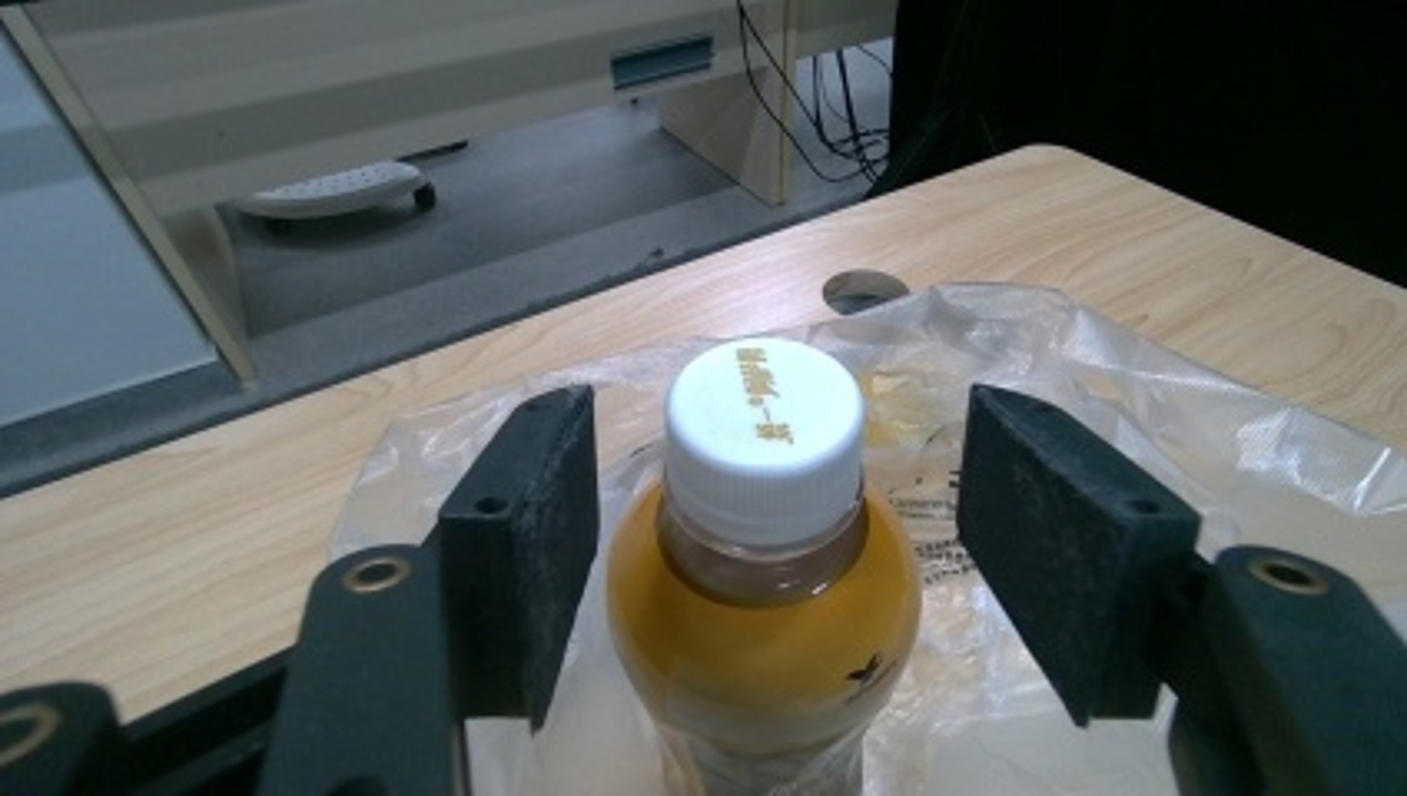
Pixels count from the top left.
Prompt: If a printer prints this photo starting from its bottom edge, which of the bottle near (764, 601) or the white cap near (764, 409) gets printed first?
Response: the bottle

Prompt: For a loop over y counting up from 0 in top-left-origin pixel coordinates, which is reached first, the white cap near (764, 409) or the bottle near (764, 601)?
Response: the white cap

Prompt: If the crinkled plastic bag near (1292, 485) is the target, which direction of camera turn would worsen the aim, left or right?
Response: left

